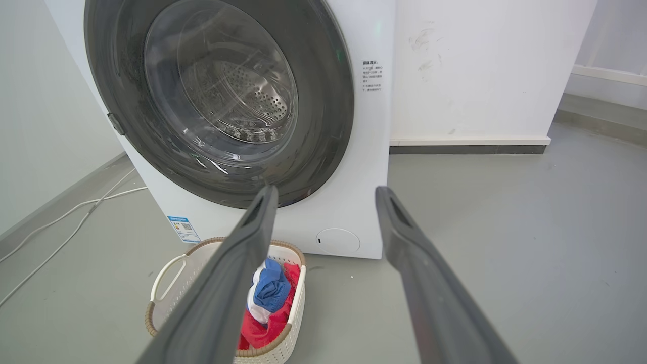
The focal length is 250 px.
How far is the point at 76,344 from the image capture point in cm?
59.0

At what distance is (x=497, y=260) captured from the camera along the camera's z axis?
26.02 inches

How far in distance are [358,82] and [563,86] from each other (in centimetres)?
95.9

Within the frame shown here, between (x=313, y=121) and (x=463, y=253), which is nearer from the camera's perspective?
(x=313, y=121)

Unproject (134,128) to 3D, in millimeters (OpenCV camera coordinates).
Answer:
(-382, -109, 508)

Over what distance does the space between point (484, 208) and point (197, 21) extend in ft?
3.018

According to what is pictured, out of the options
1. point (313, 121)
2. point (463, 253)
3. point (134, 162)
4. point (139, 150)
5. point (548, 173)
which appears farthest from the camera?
point (548, 173)

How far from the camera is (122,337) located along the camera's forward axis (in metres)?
0.592

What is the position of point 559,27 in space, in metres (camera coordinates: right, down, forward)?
(0.778, -0.501, 0.766)

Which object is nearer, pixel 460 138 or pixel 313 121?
pixel 313 121

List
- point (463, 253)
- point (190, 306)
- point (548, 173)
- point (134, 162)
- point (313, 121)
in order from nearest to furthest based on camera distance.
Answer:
point (190, 306) → point (313, 121) → point (134, 162) → point (463, 253) → point (548, 173)

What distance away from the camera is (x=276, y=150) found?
518 millimetres

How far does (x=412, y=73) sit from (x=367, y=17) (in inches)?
25.96

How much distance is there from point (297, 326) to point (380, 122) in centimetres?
42.1

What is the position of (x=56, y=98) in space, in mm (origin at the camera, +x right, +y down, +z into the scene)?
(-1105, -348, 1000)

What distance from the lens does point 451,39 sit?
2.750ft

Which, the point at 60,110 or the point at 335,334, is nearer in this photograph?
the point at 335,334

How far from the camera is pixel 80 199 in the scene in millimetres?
1110

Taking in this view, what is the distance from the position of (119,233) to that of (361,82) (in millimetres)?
1013

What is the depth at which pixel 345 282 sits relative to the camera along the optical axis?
662 millimetres

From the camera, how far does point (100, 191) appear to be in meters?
1.162

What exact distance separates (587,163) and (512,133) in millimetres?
302

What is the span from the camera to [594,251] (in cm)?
63.7
